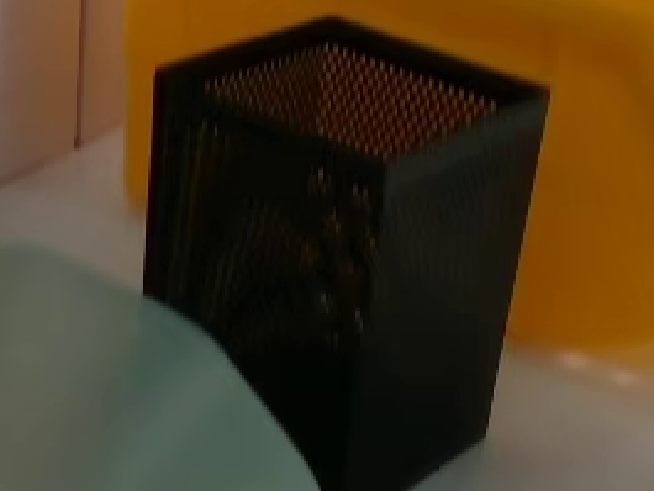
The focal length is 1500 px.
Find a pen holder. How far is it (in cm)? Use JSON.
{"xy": [341, 169], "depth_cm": 33.7}
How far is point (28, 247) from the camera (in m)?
0.383
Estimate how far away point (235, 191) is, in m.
0.360
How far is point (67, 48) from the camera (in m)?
0.560
